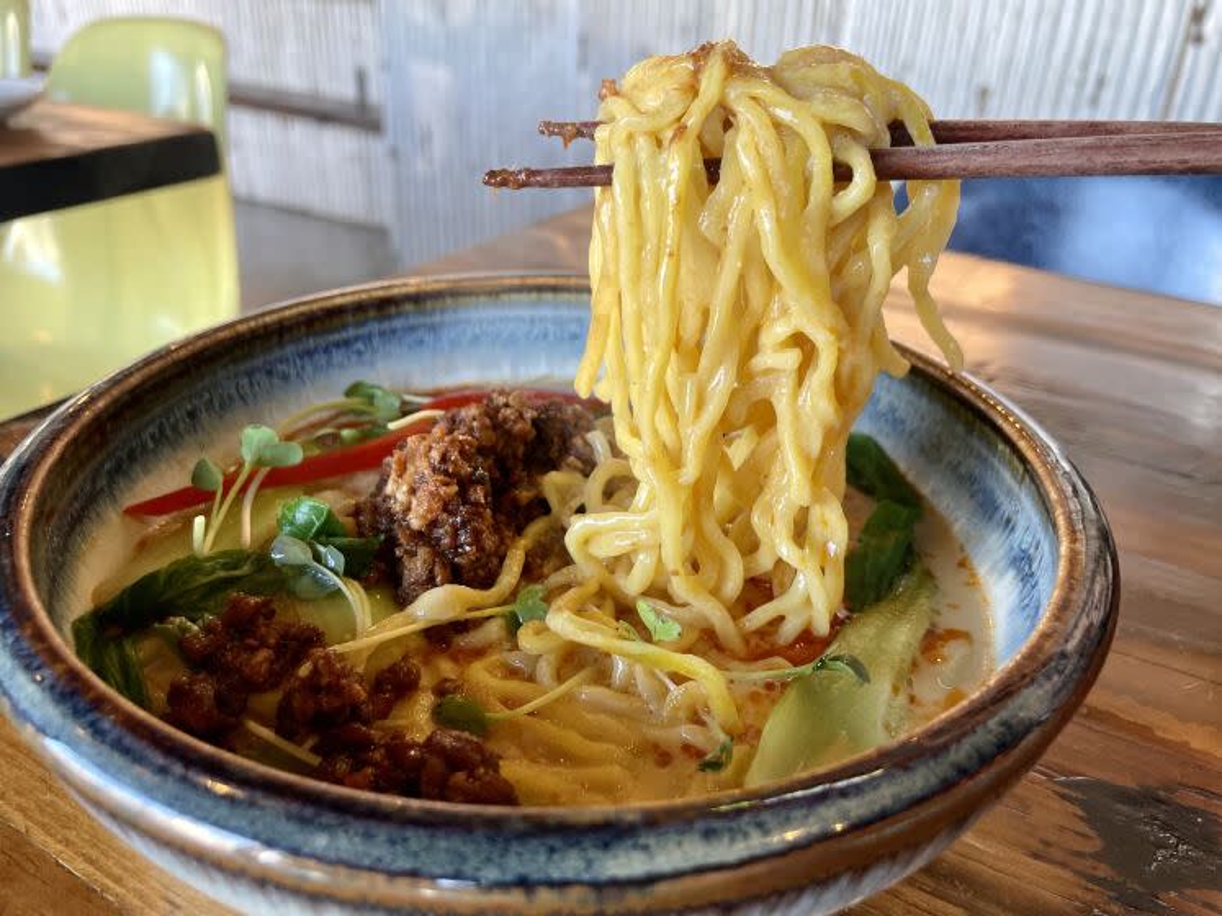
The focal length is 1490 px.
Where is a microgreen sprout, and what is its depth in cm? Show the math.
Location: (485, 720)
Endpoints: (435, 722), (593, 678)
Size in pixels = √((593 - 435)² + (722 - 678)²) = 164 px
Actual size ≈ 3.0 cm
Distance from the camera = focal length × actual size / size in pixels = 1490 × 3.0 / 164 = 27.3 cm
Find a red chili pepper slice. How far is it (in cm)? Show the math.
Location: (336, 458)
Endpoints: (126, 514), (601, 403)
Size in pixels = √((601 - 126)² + (514 - 403)²) = 488 px
Actual size ≈ 11.2 cm
Distance from the camera = focal length × actual size / size in pixels = 1490 × 11.2 / 488 = 34.2 cm
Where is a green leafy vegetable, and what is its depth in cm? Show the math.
Location: (843, 692)
Endpoints: (751, 785), (934, 586)
Size in pixels = √((934 - 751)² + (785 - 586)²) = 270 px
Actual size ≈ 5.0 cm
Distance from the camera = focal length × actual size / size in pixels = 1490 × 5.0 / 270 = 27.6 cm
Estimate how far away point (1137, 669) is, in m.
0.306
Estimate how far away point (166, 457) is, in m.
0.322
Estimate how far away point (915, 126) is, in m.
0.286
